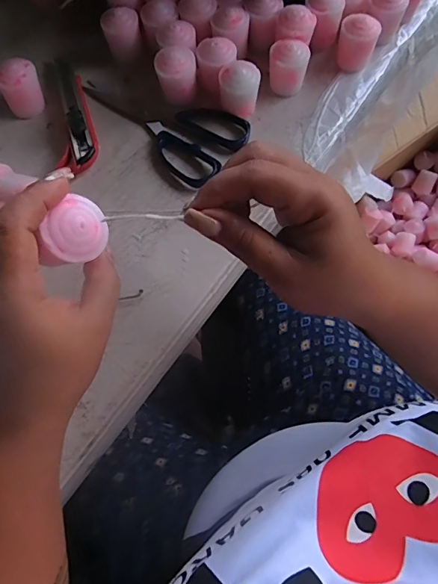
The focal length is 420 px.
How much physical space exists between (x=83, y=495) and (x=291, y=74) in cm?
47.7

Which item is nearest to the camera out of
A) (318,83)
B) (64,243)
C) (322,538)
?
(322,538)

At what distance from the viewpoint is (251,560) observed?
198mm

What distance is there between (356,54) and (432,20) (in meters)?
0.141

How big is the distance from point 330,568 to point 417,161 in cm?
87.4

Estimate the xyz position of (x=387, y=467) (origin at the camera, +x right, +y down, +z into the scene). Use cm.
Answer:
(8.4, 8.8, 21.2)

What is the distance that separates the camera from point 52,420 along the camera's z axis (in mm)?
229

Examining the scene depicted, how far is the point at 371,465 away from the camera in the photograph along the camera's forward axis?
217mm

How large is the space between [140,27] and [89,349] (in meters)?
0.368

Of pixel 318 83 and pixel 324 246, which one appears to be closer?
pixel 324 246

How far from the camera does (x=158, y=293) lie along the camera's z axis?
1.179 feet

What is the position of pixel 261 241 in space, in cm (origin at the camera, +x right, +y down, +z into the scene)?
(2.2, -2.6, 21.9)

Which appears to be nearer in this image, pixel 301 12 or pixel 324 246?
pixel 324 246

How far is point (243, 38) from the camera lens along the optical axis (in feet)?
1.399

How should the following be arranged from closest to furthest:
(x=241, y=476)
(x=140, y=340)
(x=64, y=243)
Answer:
(x=64, y=243) < (x=140, y=340) < (x=241, y=476)

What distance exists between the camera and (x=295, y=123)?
417 mm

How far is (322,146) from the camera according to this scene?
1.353 feet

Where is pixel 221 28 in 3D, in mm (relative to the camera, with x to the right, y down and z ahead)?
(3, -260, 417)

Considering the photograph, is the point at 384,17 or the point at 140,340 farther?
the point at 384,17

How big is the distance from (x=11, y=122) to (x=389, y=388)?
472 millimetres

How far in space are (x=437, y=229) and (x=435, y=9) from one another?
44.3cm

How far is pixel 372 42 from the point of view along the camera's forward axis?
16.42 inches

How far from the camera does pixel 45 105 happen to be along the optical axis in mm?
437
